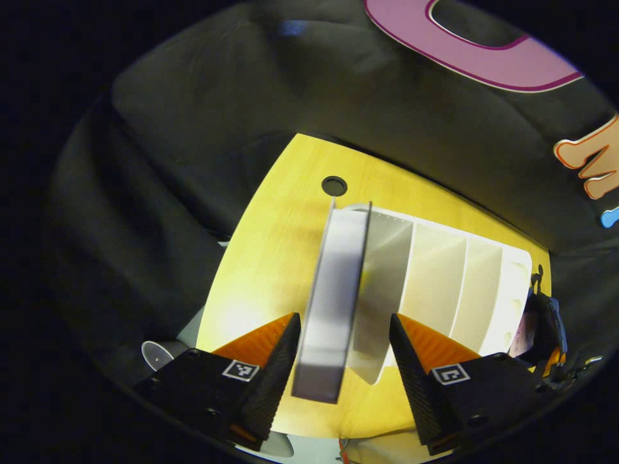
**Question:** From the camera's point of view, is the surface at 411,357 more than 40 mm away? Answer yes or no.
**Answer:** Yes

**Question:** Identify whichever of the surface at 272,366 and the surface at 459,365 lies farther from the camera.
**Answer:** The surface at 272,366

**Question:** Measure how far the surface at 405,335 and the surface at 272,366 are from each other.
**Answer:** About 78 mm

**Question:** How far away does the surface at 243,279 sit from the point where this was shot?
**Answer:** About 338 mm

